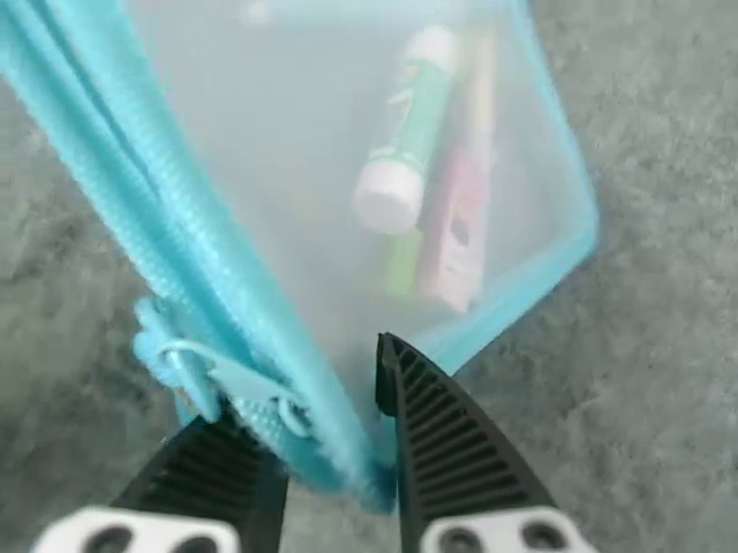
For this photo, is the pouch @ 345,150 or the spot at 617,461 closer to the camera?

The pouch @ 345,150.

In three-dimensional space, how far apart are the pouch @ 345,150 and the spot at 645,167? Roughly is fine. Write numbers in words.

Seventeen centimetres.

From where this photo was taken, how far away is the spot at 38,508? Roughly is fine. Write numbers in words.

Nineteen centimetres.

Let me know whether the spot at 605,489 is farther from the camera than 33 centimetres. Write 1 for yes and 0 for no.

0

